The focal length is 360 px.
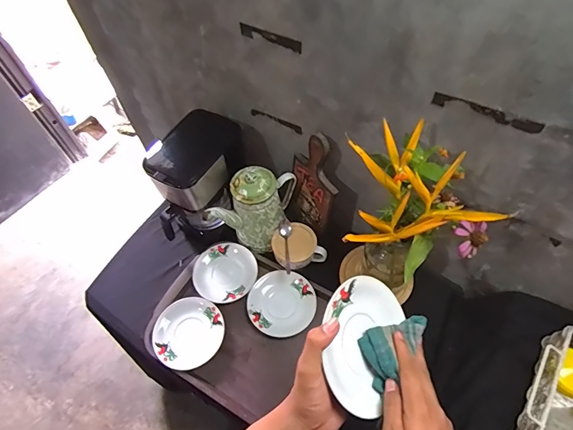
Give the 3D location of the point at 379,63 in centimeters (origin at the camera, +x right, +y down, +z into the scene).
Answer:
(13.4, -21.9, 53.3)

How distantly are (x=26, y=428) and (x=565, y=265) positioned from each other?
1.521m

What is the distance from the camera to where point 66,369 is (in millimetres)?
1265

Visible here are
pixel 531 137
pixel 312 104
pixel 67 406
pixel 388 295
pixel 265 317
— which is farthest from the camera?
pixel 67 406

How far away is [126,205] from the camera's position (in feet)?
6.577

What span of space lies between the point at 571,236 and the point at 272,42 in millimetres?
571

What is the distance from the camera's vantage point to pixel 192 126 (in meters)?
0.747

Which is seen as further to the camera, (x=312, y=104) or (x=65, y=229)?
(x=65, y=229)

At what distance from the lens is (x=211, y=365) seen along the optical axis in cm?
71.0

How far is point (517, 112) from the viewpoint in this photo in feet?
1.591

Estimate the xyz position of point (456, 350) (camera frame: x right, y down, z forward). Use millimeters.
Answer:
(357, 285, 765)

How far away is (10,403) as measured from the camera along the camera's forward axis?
3.847ft

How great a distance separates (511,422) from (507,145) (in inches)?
18.31

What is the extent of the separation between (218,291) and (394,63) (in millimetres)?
558

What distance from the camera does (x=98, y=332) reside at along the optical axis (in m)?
1.349

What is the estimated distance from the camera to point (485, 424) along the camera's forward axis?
0.633m

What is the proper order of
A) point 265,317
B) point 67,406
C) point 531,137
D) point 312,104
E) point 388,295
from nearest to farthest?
point 388,295, point 531,137, point 312,104, point 265,317, point 67,406

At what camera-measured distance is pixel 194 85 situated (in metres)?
0.783

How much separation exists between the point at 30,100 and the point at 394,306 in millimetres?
1546

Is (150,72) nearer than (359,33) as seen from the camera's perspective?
No

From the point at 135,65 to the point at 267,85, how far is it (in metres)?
0.328

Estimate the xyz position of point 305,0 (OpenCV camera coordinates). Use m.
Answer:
(0.026, -0.297, 0.510)
